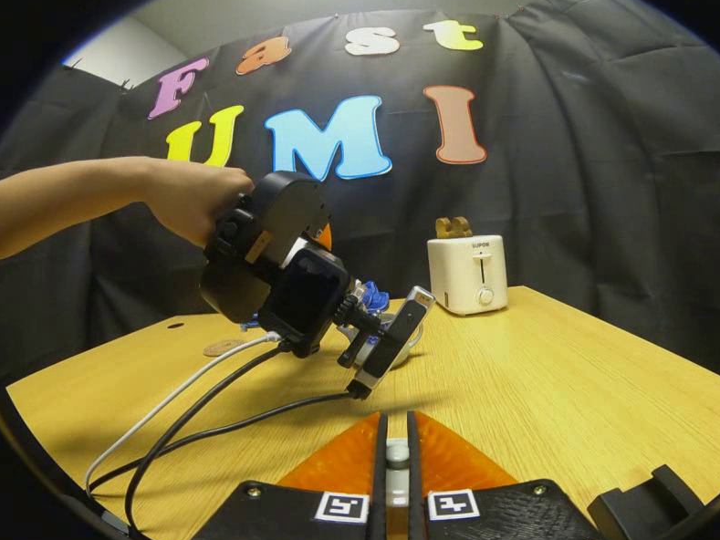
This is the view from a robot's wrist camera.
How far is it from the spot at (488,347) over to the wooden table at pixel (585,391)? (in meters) Roughly 0.174 m in a straight line.
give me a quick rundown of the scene A gripper with orange fingers and black-and-white markers is at the bottom of the view, over a light wooden table. A person's arm reaches in from the left holding a black device with cables, and a white toaster stands further back. Behind it all is a black curtain with colourful letters reading "Fast UMI".
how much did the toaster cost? Can't tell from a photo.
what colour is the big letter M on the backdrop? The letter M is light blue.
